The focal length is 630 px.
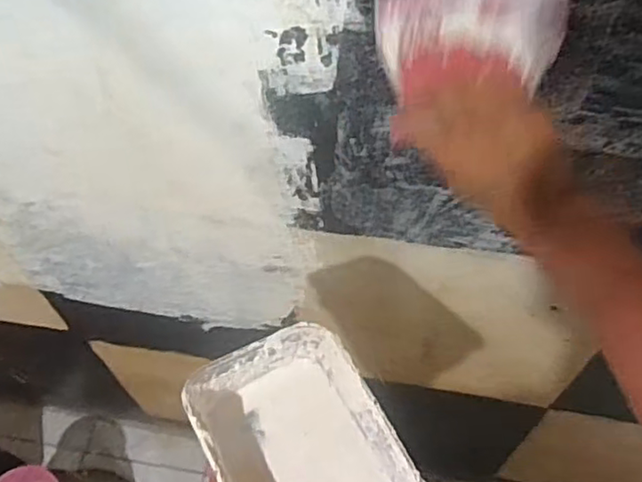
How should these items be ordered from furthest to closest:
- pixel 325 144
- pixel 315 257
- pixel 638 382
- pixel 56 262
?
1. pixel 56 262
2. pixel 315 257
3. pixel 325 144
4. pixel 638 382

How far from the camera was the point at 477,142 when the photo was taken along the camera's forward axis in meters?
0.43

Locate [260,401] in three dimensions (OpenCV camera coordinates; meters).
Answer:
(-0.045, 0.121, 0.464)

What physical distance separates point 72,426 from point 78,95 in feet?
3.98

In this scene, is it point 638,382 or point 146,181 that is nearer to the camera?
point 638,382

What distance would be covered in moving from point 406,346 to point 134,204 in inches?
16.68

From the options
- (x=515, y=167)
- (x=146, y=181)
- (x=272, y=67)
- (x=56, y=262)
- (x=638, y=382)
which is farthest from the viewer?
(x=56, y=262)

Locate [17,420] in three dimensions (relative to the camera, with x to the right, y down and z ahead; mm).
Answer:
(-742, 438, 1500)

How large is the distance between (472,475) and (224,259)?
35.07 inches

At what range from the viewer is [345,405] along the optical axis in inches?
17.94

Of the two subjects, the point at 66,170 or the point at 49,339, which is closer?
the point at 66,170

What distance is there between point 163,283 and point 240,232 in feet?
0.63

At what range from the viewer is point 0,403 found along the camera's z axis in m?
1.48

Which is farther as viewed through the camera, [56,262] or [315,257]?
[56,262]

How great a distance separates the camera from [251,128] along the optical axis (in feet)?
1.90

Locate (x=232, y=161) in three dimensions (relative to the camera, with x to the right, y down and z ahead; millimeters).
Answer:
(-86, -76, 624)

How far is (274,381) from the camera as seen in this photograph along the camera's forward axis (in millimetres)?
471

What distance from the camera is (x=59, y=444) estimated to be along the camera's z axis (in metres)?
1.51

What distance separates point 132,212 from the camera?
73.0 centimetres

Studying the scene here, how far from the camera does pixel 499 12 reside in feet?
1.44

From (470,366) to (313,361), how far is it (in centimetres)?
46.9

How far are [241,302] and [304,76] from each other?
434 millimetres

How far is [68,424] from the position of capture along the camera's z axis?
1.55 meters
